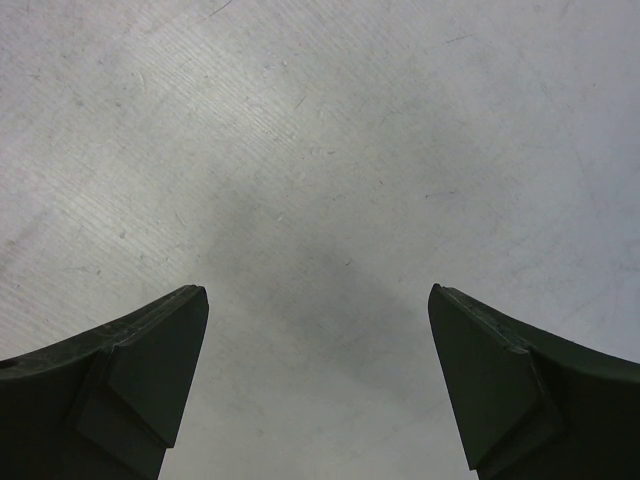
Q1. At what distance from the camera does point (x=535, y=199) appear?
[A] 0.28 meters [B] 0.19 meters
A1. A

Q2. Is the separation between point (x=522, y=438) and the camera under 0.058 meters?
[A] No [B] Yes
A2. A

Q3. Relative to the camera, is point (x=205, y=310) farther off than point (x=294, y=237)?
[A] No [B] Yes
A3. A

Q4. Which is the more faraway one, point (x=572, y=461) or point (x=379, y=248)?
[A] point (x=572, y=461) [B] point (x=379, y=248)
A4. B

Q5. Estimate the real-world distance between point (x=522, y=438) and point (x=545, y=156).
[A] 0.25 meters [B] 0.15 meters
A5. A

Q6. Can you tell how far point (x=545, y=156) is from the camera?
[A] 0.15 meters [B] 0.27 meters [C] 0.08 meters
A6. B

